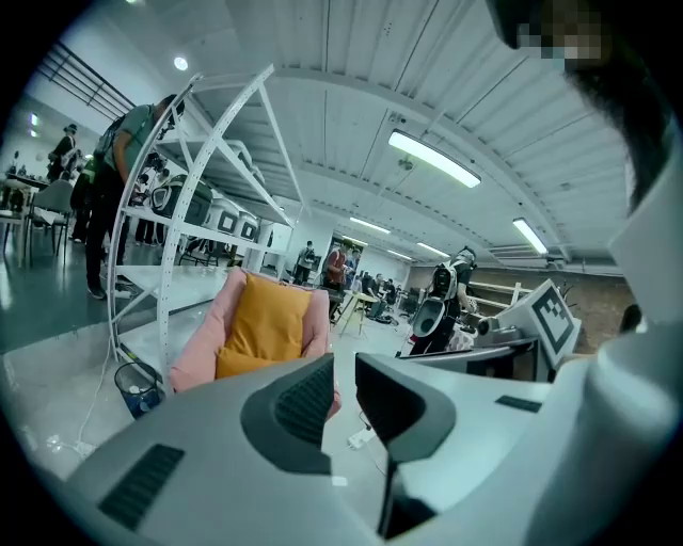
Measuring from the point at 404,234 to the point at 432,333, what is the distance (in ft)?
11.057

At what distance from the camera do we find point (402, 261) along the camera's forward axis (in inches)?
180.88

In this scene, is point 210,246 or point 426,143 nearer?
point 426,143

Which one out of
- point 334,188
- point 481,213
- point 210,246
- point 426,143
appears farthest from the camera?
point 334,188

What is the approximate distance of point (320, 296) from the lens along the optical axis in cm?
100.4

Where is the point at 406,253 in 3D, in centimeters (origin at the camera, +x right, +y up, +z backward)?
(183.9, 62.9, -443.3)

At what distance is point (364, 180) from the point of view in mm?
2922

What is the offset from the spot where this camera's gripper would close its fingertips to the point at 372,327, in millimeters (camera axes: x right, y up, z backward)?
(671, -1119, -3313)

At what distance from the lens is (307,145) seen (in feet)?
7.459

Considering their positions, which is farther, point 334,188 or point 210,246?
point 334,188

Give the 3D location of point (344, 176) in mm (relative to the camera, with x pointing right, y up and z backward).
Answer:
(38, 1952, -2886)

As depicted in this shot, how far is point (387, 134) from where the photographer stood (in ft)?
5.455

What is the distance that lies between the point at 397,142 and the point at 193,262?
266.8cm

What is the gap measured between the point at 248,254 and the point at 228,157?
6.553 ft

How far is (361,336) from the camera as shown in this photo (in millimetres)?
2819

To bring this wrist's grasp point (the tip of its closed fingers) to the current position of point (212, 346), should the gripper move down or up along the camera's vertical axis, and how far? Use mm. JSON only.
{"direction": "down", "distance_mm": 248}

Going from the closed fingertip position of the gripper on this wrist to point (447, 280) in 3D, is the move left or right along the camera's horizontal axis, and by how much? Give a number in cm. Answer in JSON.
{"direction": "right", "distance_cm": 109.4}

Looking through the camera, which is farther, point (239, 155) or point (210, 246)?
point (210, 246)

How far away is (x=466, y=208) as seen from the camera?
2497 mm

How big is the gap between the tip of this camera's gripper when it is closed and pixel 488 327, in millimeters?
174

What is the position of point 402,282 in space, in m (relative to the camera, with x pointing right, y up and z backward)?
(1.812, -0.212, -4.635)

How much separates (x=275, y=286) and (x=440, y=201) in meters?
3.271

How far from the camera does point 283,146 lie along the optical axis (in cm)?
106.2

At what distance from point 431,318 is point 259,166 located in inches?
99.03

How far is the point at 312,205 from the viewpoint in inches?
171.60

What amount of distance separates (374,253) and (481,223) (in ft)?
9.170

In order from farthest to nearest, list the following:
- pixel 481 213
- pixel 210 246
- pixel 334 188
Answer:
pixel 334 188 → pixel 481 213 → pixel 210 246
